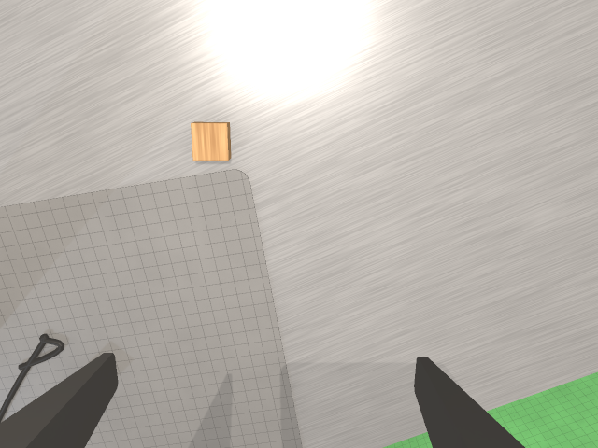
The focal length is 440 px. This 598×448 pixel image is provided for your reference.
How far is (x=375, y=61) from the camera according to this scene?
358mm

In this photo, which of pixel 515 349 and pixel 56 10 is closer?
pixel 56 10

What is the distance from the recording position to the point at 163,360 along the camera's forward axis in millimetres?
439

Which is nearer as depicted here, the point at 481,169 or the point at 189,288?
the point at 481,169

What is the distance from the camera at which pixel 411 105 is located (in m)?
0.37

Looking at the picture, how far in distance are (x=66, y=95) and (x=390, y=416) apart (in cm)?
43.6

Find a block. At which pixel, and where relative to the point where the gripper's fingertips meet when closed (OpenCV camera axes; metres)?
[210, 141], offset (-0.064, -0.110, 0.239)

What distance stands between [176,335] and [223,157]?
18.7 centimetres

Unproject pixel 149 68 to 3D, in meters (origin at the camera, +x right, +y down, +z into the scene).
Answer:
(-0.123, -0.129, 0.361)

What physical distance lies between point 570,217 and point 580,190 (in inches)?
0.97

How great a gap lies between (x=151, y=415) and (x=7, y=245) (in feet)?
0.73

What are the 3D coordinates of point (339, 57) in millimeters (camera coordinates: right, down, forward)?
(33, -137, 358)

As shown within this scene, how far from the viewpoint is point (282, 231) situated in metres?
0.40

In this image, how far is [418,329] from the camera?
0.43m

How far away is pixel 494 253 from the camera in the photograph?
1.333 ft

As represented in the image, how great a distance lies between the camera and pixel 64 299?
420 mm

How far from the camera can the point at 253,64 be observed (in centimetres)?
36.0

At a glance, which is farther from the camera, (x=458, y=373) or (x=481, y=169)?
(x=458, y=373)
